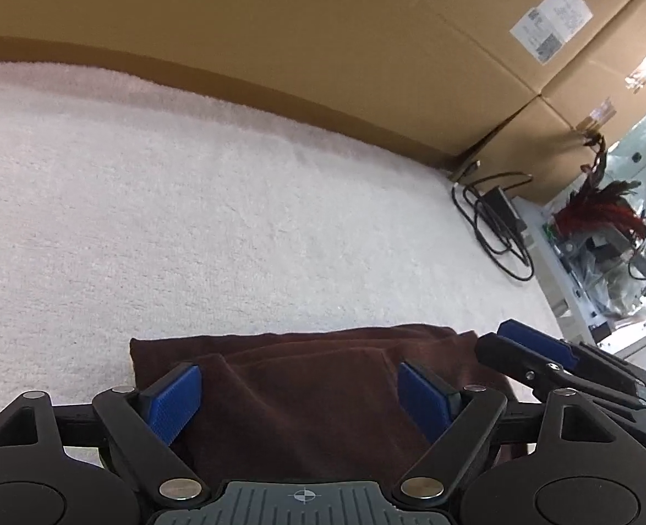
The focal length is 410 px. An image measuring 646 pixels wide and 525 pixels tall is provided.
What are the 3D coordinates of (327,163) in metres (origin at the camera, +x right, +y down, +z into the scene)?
(0.005, -0.091, 0.371)

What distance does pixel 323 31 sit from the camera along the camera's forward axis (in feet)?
0.973

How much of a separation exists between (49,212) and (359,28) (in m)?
0.270

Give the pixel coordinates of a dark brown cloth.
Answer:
(312, 425)

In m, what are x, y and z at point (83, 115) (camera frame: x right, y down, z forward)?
(-0.170, -0.107, 0.243)

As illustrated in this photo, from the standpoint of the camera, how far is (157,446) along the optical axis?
7.0 centimetres

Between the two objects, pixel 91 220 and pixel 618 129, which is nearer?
pixel 91 220

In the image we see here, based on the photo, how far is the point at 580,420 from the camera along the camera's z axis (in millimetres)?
78

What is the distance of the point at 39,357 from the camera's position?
0.154 metres

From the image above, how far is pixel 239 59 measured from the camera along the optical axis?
30.6 cm

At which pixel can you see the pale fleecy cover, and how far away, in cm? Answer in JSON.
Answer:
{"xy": [91, 227], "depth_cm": 20.6}

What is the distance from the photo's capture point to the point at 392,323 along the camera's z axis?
11.69 inches

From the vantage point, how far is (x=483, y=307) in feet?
1.252

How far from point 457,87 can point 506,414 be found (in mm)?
377

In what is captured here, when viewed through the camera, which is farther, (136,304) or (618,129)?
(618,129)

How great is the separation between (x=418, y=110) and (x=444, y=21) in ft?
0.382

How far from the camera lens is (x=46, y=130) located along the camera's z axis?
0.717 feet

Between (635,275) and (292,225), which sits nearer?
(292,225)

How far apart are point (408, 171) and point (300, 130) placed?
14.3cm
